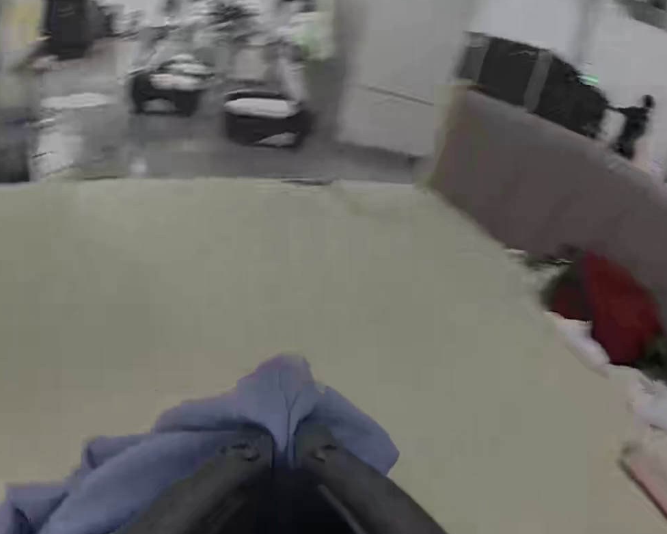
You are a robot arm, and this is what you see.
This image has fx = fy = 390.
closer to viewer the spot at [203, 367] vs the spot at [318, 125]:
The spot at [203, 367].
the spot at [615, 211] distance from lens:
0.72 m.
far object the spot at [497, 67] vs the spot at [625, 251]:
The spot at [497, 67].
